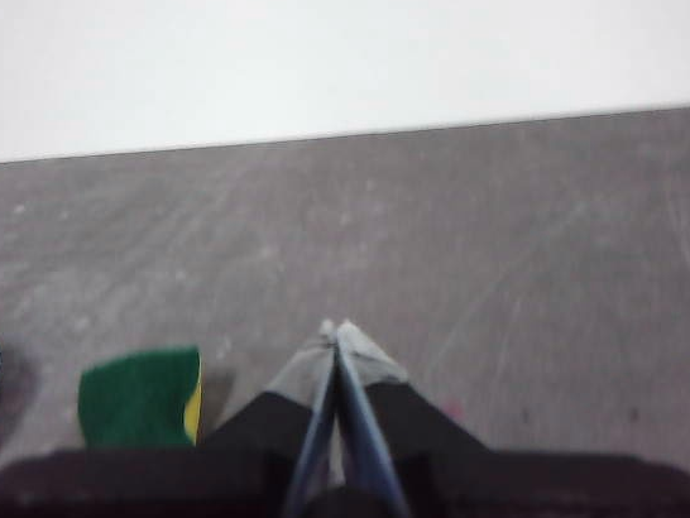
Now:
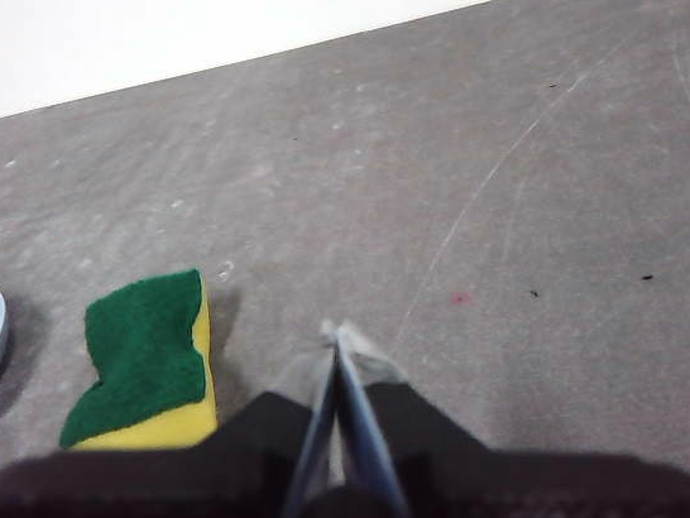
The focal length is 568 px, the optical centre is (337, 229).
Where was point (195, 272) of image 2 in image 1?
[195, 350]
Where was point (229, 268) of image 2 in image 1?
[226, 349]
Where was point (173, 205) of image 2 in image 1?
[177, 275]
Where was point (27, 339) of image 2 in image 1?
[13, 393]
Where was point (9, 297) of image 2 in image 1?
[3, 348]
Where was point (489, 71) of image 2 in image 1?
[494, 188]
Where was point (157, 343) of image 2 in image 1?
[150, 418]
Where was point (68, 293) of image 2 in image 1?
[61, 352]
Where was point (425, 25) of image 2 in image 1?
[436, 135]
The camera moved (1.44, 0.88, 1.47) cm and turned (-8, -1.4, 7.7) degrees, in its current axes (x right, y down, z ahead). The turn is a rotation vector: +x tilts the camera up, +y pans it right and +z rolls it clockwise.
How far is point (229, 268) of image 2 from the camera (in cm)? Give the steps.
Match in image 1: (226, 349)
Lens distortion: small
Without the rotation = (226, 349) rotated by (8, 1.4, -7.7) degrees = (254, 280)
Disparity in x = 254 - 229 = 25 px
Pixels from centre = 254 - 337 = -83 px
Depth = (focal length * move right - pixels from centre * move ahead) / disparity = (568 * 1.44 - (-83) * 1.47) / 25 = (817.92 - (-122.01)) / 25 = 939.93 / 25 = 37.6 cm
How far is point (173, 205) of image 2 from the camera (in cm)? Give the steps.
Match in image 1: (177, 275)
Lens distortion: small
Without the rotation = (177, 275) rotated by (8, 1.4, -7.7) degrees = (195, 216)
Disparity in x = 195 - 173 = 22 px
Pixels from centre = 195 - 337 = -142 px
Depth = (focal length * move right - pixels from centre * move ahead) / disparity = (568 * 1.44 - (-142) * 1.47) / 22 = (817.92 - (-208.74)) / 22 = 1026.66 / 22 = 46.7 cm
